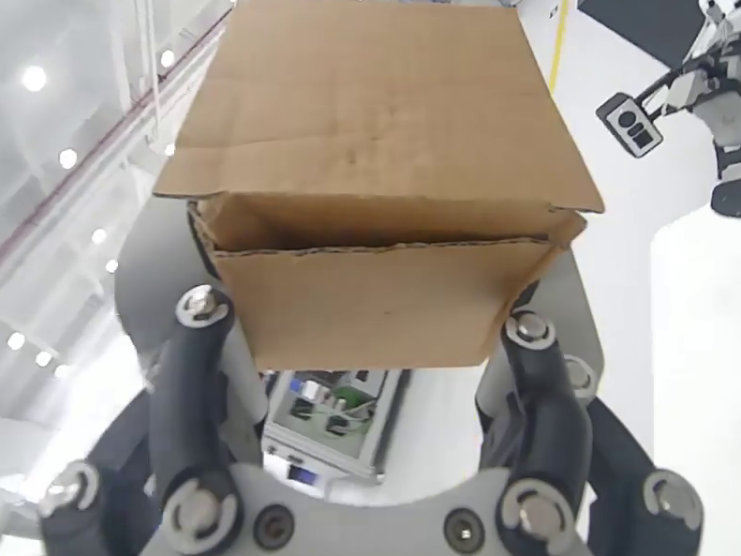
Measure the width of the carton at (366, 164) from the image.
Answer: 3.4 inches
